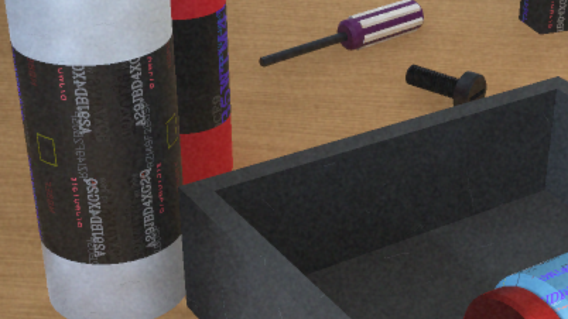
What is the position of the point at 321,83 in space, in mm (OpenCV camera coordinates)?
(29, -57, 863)

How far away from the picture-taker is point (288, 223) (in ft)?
2.015

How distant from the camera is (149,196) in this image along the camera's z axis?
1.888 feet

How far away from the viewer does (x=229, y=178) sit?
0.589m

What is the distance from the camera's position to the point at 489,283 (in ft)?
2.057

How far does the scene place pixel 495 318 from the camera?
1.629ft

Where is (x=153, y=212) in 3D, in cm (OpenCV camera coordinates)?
(-6.6, 2.7, 58.1)

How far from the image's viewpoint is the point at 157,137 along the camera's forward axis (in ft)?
1.856

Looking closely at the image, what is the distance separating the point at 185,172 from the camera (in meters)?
0.721

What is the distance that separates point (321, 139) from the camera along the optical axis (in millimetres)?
785
